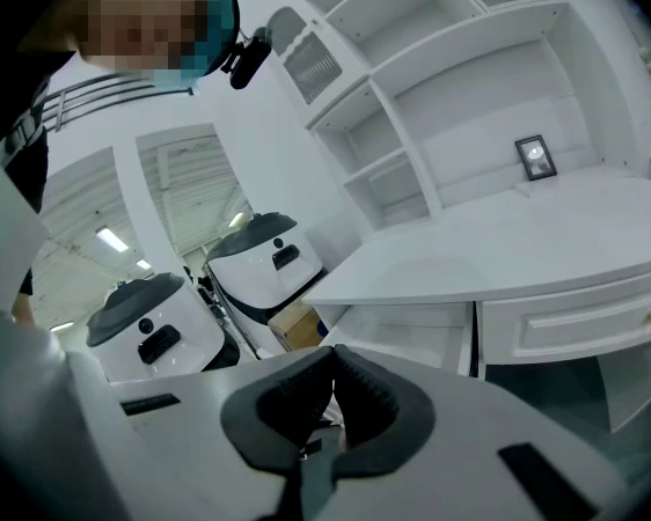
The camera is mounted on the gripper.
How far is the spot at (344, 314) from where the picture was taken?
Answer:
approx. 0.522 meters
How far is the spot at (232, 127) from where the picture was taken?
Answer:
approx. 1.272 meters
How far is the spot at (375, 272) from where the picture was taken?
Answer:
approx. 0.413 meters
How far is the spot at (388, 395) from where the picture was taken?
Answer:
approx. 0.062 meters
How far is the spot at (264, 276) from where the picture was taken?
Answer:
approx. 0.791 meters
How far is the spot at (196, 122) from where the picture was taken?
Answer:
approx. 1.305 meters
